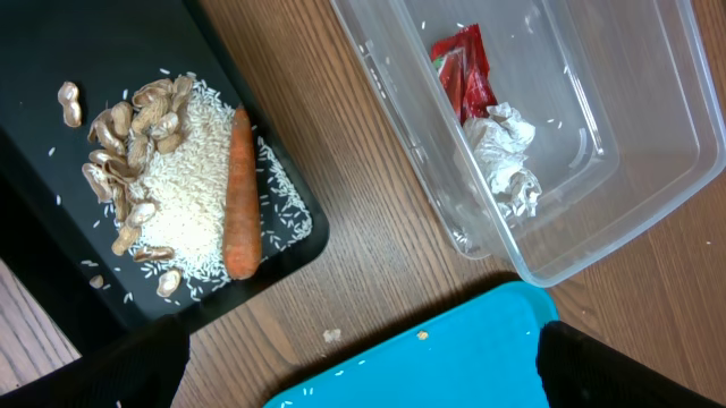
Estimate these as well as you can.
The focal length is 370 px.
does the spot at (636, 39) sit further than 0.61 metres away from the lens no
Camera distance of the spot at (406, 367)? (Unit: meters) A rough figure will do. Depth: 0.34 metres.
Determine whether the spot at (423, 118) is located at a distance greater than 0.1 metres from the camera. yes
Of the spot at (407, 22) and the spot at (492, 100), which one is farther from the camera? The spot at (492, 100) is farther.
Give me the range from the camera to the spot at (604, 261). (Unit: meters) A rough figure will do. The camera is 0.38 metres from the spot at (604, 261).
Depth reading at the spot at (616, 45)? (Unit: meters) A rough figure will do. The depth is 0.29 metres.
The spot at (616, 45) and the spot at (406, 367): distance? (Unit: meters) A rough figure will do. Just about 0.33 metres.
